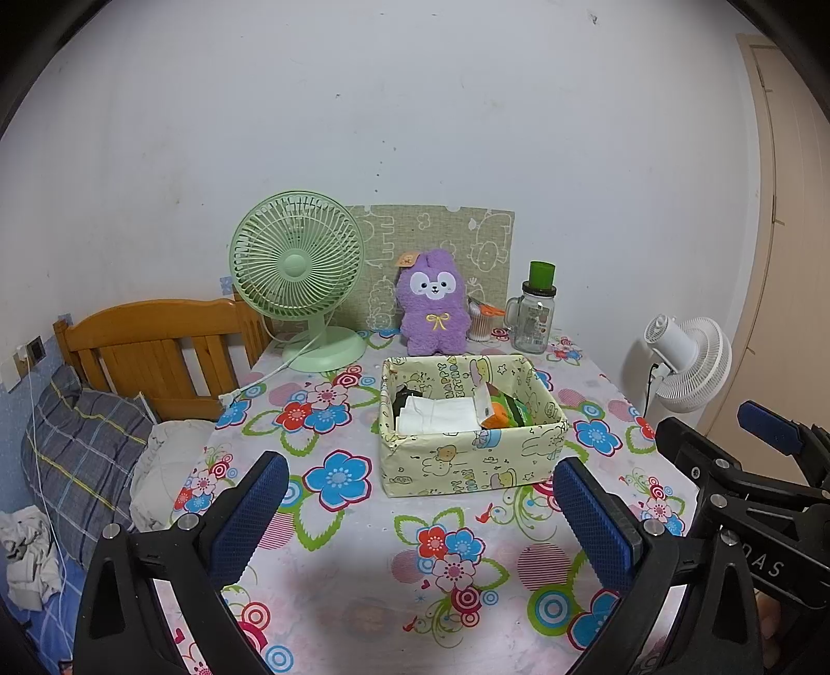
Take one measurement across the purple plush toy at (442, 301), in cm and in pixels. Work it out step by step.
Actual size ≈ 12.8 cm
Edges: (402, 307), (466, 299)
Size in the image = √((466 - 402)² + (307 - 299)²) = 64 px
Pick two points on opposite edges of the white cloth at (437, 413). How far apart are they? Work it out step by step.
Actual size ≈ 8.3 cm
Edges: (398, 416), (476, 411)
Size in the image = √((476 - 398)² + (416 - 411)²) = 78 px
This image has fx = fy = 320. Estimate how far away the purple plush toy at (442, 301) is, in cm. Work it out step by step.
Distance from the camera = focal length · actual size / size in the image = 320 · 12.8 / 64 = 64.0 cm
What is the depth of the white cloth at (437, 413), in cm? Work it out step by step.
Distance from the camera = focal length · actual size / size in the image = 320 · 8.3 / 78 = 34.1 cm
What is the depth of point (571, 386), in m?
0.537
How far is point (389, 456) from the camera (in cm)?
29.2
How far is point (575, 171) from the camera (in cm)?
57.8
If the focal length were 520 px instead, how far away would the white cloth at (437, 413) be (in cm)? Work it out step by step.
Distance from the camera = focal length · actual size / size in the image = 520 · 8.3 / 78 = 55.3 cm
